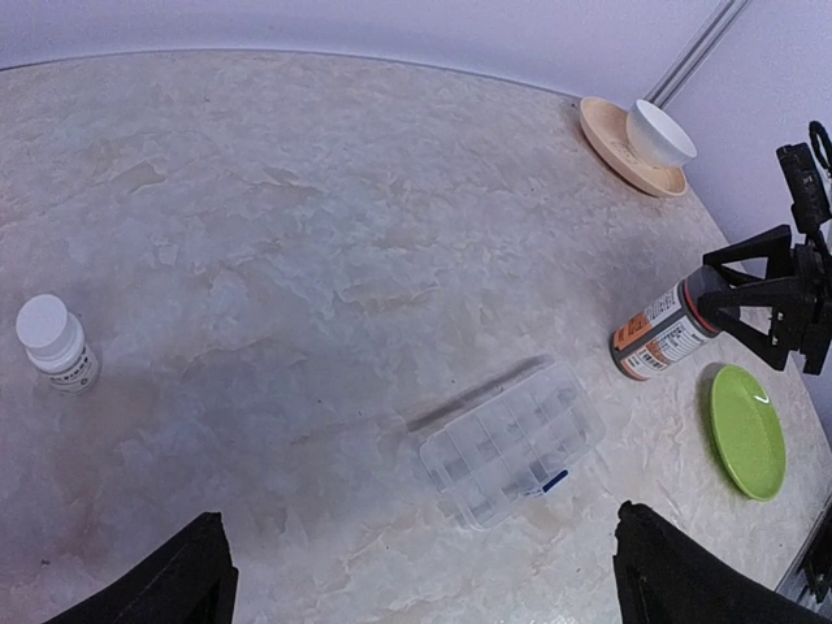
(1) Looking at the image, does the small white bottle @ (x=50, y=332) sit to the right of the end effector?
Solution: no
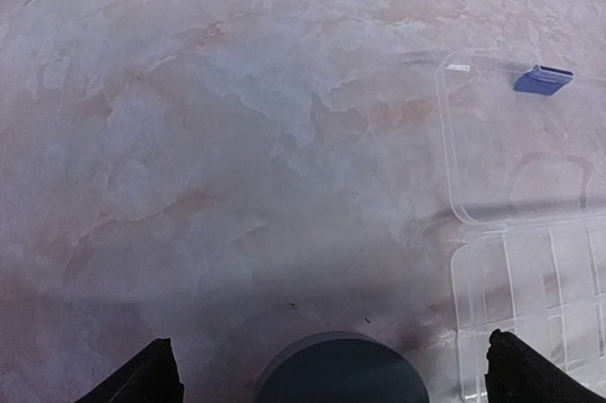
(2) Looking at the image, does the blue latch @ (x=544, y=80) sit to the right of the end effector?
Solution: yes
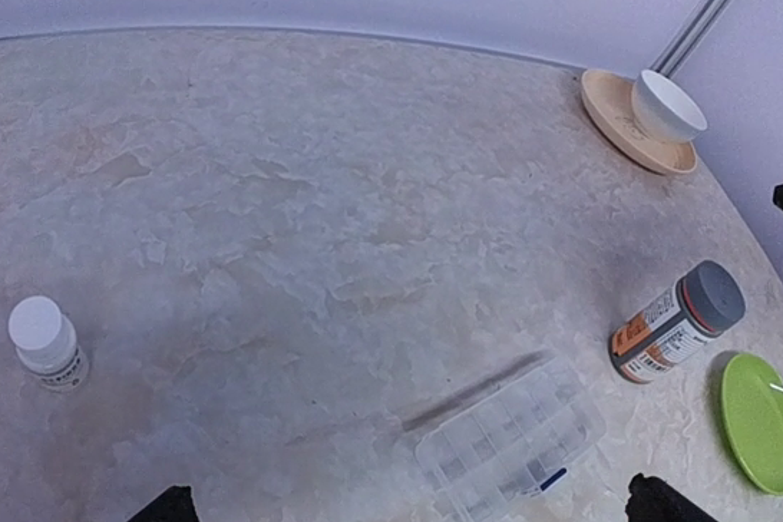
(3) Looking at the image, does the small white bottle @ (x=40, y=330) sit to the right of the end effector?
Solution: no
